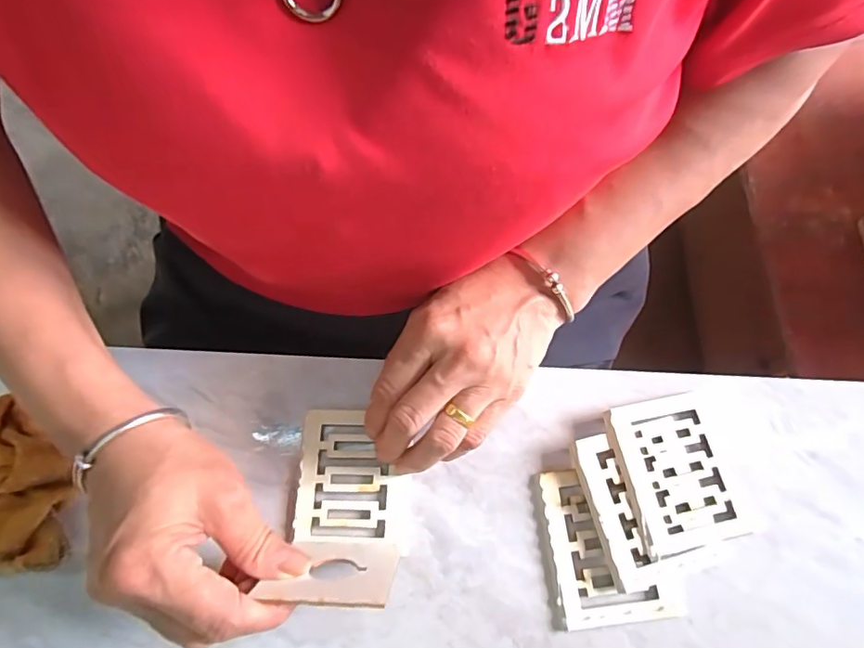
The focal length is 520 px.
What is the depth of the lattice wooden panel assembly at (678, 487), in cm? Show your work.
Endpoints: (653, 399), (702, 549)
Physical span ~ 8.9 cm
Apparent span = sqrt((702 - 653)**2 + (549 - 399)**2) = 158 px
Depth = focal length * physical span / apparent span = 520 * 8.9 / 158 = 29.3 cm
